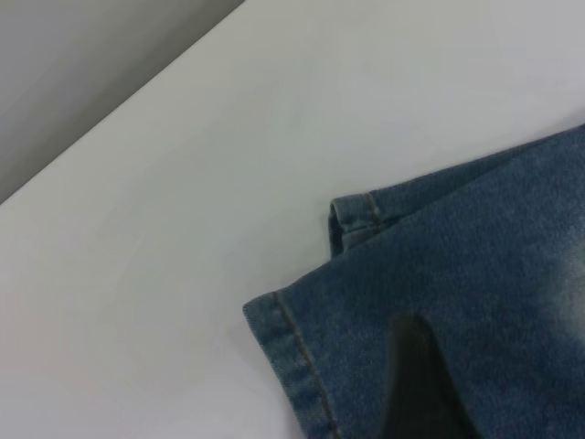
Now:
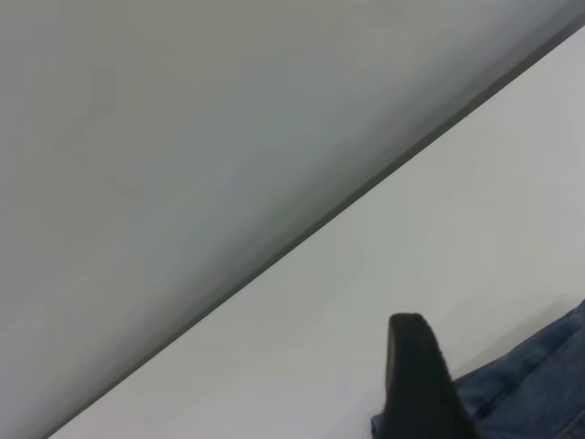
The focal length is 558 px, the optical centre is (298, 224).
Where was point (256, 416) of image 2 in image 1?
[239, 198]
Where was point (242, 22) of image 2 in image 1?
out of view
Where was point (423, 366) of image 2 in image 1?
on the gripper
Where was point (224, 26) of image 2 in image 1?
out of view
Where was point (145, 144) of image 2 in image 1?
out of view
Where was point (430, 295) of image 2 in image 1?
out of view
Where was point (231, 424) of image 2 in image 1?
[197, 212]
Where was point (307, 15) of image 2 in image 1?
out of view
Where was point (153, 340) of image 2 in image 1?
[69, 89]
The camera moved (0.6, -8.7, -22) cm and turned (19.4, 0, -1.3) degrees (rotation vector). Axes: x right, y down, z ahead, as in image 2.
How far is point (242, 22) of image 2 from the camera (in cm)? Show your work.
In image 1: out of view, so can't triangulate
Depth by eye ≈ 35.5 cm
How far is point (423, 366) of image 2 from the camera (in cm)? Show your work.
In image 1: it moves with the camera, so can't triangulate
Depth by eye ≈ 10.1 cm
